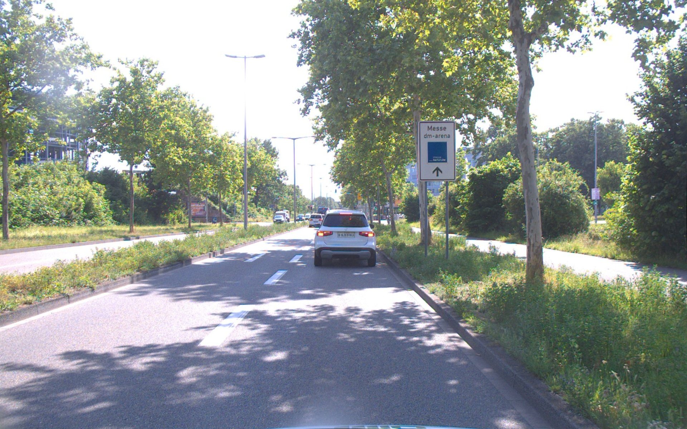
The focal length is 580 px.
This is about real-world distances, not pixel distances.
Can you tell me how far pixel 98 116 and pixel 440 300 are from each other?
34.7 metres

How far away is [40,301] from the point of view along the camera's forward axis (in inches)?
352

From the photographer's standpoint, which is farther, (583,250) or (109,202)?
(109,202)

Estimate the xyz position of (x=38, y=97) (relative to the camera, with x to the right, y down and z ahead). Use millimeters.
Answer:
(-13973, -4868, 25984)

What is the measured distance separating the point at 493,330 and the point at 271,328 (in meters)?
2.90

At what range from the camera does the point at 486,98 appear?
23349 mm

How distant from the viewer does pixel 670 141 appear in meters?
17.0

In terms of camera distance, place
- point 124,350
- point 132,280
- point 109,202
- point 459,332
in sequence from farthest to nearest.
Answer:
point 109,202 > point 132,280 > point 459,332 > point 124,350

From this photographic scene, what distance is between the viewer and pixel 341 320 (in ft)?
27.5

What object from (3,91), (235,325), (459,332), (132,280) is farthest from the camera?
(3,91)

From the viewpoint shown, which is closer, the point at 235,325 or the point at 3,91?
the point at 235,325

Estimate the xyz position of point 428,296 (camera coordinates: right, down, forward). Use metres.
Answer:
(1.41, 1.46, 10.34)

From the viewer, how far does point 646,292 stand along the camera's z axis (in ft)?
29.7

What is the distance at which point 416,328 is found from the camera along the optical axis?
765cm

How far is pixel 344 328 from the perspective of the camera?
7.68m

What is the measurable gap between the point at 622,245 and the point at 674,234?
3144 mm

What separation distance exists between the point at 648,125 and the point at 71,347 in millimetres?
18010

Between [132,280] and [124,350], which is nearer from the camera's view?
[124,350]

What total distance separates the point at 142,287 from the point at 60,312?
10.3 ft

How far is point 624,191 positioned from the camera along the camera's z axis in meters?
18.6

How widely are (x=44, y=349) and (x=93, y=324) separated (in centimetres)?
145

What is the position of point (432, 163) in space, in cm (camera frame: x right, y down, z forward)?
(247, -135, 1721)

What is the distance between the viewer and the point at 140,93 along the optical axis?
38.8 m
